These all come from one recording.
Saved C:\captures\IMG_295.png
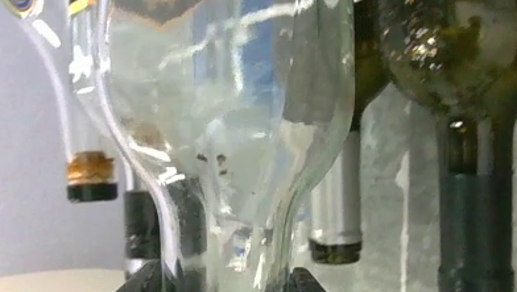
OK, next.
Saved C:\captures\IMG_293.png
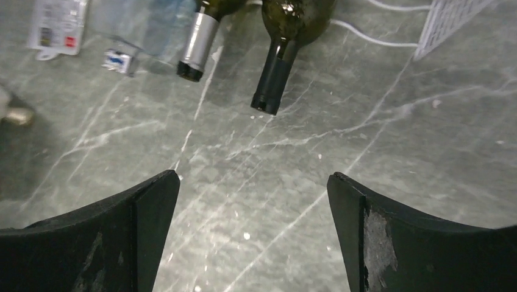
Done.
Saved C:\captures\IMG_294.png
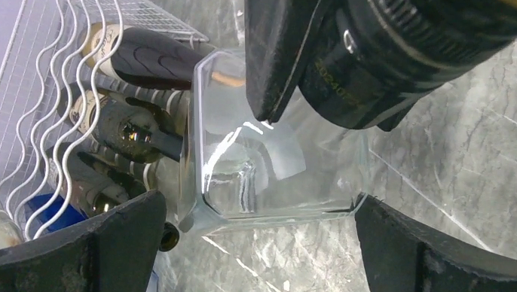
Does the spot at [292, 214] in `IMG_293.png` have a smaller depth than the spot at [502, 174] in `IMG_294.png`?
nope
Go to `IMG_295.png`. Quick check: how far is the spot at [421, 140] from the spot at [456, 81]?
roughly 10cm
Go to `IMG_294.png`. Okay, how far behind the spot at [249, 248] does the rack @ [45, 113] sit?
roughly 16cm
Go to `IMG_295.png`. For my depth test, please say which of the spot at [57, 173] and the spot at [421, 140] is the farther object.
the spot at [57, 173]
